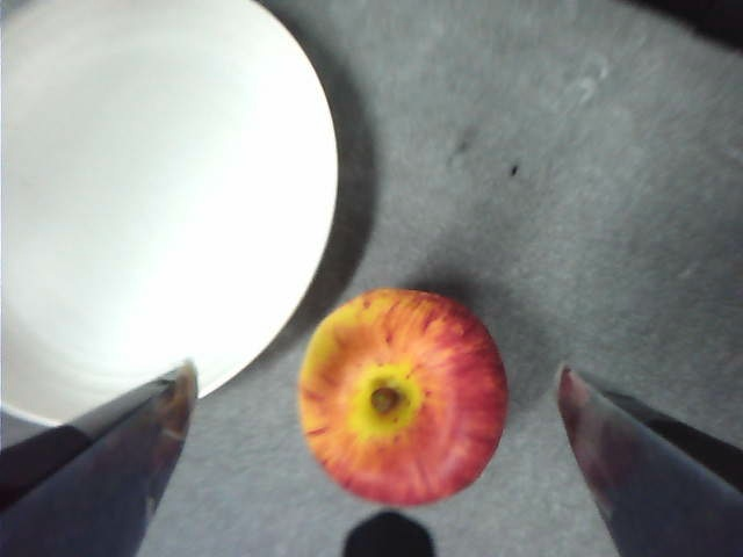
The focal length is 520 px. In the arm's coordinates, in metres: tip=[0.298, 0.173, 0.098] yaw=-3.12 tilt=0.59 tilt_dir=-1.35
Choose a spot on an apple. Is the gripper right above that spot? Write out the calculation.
Apple: pixel (403, 397)
Going straight down, the gripper lands at: (390, 379)
Offset right in the picture ≈ 0.004 m
Offset up in the picture ≈ -0.005 m
Picture right, in the arm's axes = (cos(yaw), sin(yaw)) = (cos(-3.12), sin(-3.12)) = (-1.000, -0.022)
Picture up, in the arm's axes = (-sin(yaw), cos(yaw)) = (0.022, -1.000)
Move = offset right × picture right + offset up × picture up = 0.004 × (-1.000, -0.022) + (-0.005) × (0.022, -1.000) = (-0.004, 0.005) m
Goal = tip + move = (0.298, 0.173) + (-0.004, 0.005) = (0.294, 0.178) m
Length of the move = √((-0.004)² + 0.005²) = 0.006 m
Lined up (within 0.02 m)? 0.006 < 0.02, so yes
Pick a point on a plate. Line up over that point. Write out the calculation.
Plate: pixel (145, 196)
Going straight down, the gripper lands at: (390, 379)
Offset right in the picture ≈ -0.123 m
Offset up in the picture ≈ 0.084 m
Picture right, in the arm's axes = (cos(yaw), sin(yaw)) = (cos(-3.12), sin(-3.12)) = (-1.000, -0.022)
Picture up, in the arm's axes = (-sin(yaw), cos(yaw)) = (0.022, -1.000)
Move = offset right × picture right + offset up × picture up = -0.123 × (-1.000, -0.022) + 0.084 × (0.022, -1.000) = (0.125, -0.081) m
Goal = tip + move = (0.298, 0.173) + (0.125, -0.081) = (0.423, 0.092) m
Length of the move = √(0.125² + (-0.081)²) = 0.149 m
Lined up before moving (within 0.02 m)? 0.149 ≥ 0.02, so no
